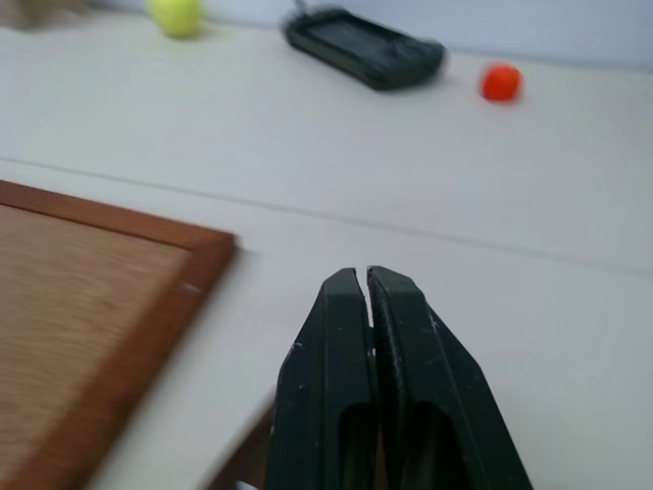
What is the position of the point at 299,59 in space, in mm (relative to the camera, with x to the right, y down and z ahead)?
(-29, -222, 477)

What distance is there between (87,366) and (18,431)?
0.097ft

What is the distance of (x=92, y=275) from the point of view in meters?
0.202

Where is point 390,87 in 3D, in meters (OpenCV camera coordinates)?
(0.064, -0.153, 0.387)

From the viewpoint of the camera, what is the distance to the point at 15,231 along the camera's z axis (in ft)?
0.728

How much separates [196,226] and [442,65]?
31.1 centimetres

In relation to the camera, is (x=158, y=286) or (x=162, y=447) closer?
(x=162, y=447)

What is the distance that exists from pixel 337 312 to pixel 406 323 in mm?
13

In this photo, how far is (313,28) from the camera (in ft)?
1.482

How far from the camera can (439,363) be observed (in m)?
0.064

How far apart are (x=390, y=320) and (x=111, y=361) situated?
139mm

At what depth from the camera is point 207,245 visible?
8.44 inches

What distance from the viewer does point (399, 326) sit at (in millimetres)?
70

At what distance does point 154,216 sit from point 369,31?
33.8cm

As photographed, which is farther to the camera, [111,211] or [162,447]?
[111,211]

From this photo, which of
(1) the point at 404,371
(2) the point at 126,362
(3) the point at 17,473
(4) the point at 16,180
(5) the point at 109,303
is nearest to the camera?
(1) the point at 404,371

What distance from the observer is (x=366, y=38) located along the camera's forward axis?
0.435 m

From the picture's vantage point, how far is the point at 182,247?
0.709 feet

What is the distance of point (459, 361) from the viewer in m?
0.065

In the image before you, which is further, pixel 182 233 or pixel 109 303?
pixel 182 233

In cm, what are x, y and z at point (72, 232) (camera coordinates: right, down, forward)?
(-14.2, -0.8, 22.4)

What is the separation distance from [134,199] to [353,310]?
0.223 meters

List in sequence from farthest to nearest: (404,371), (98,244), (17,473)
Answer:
(98,244)
(17,473)
(404,371)
